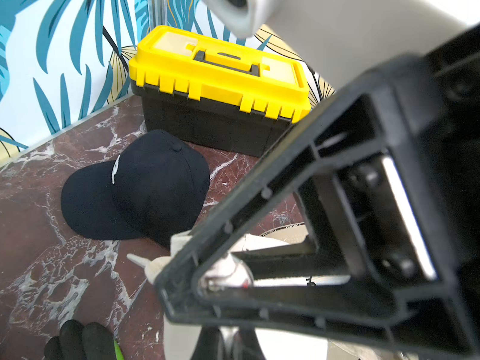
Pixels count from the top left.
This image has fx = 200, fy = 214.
how long is the black cap located at (139, 187) actually, not in the image
Use centimeters. 24.8
Could you tell me the width of the black cap located at (139, 187)? Use centimeters. 16.3
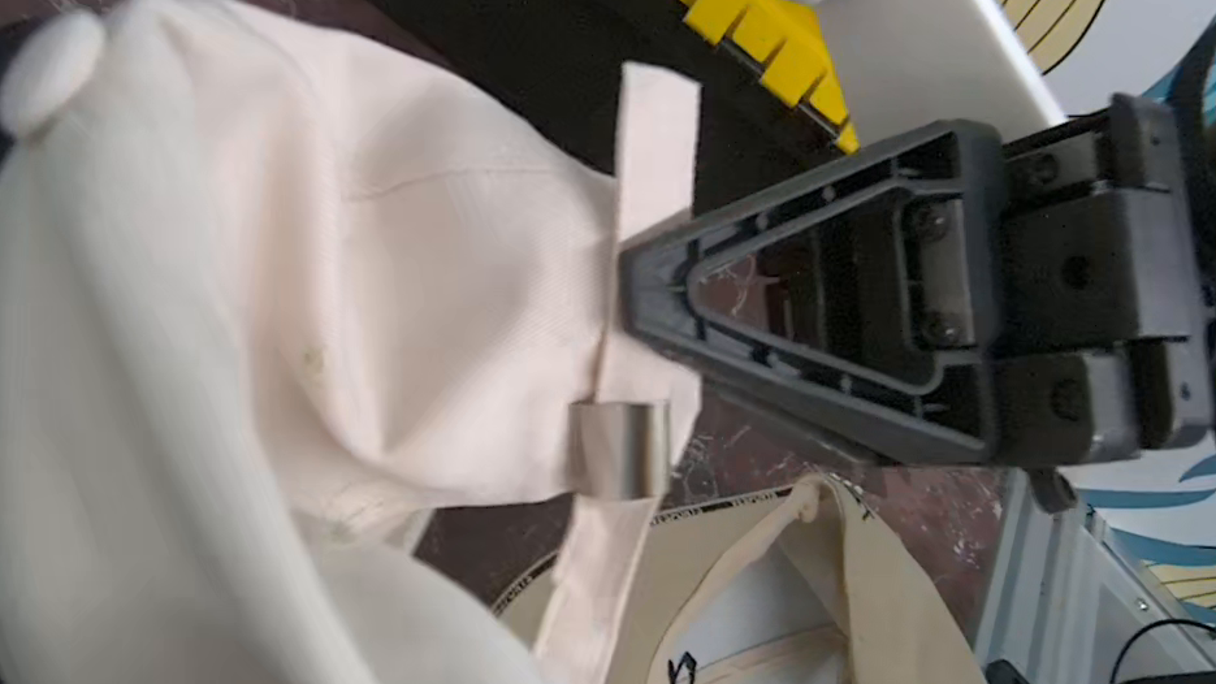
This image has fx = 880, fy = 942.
Could you tell me the width of the buckle located at (624, 466)? Use centimeters. 1.7
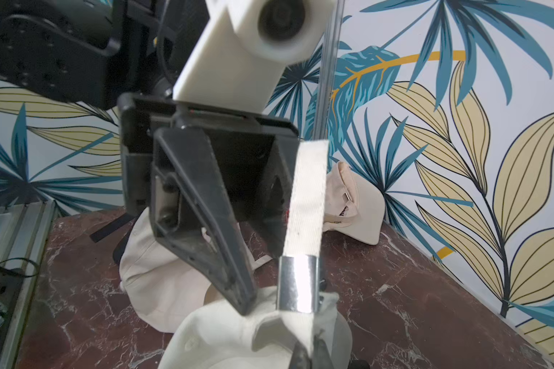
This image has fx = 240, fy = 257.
Could you tell me the width of the shiny buckle located at (299, 283)? Use centimeters. 1.6
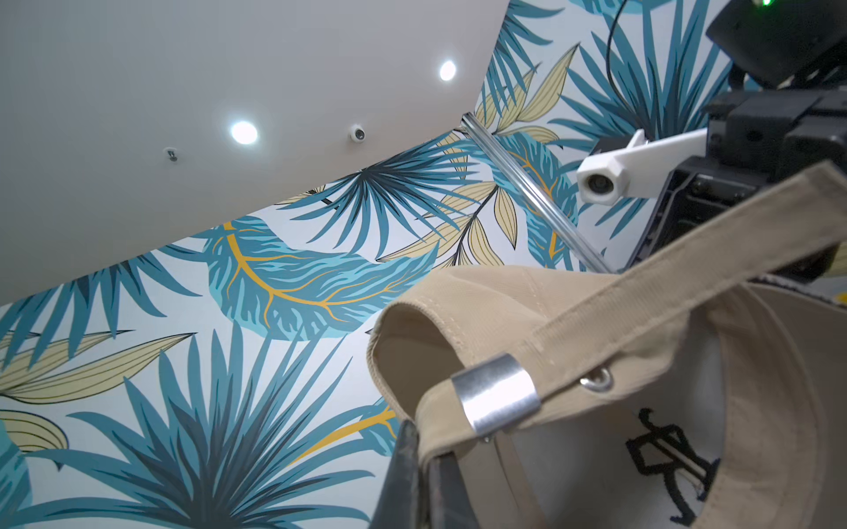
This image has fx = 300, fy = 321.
Could you tell me the width of the metal buckle located at (495, 393)? Use centimeters. 2.0
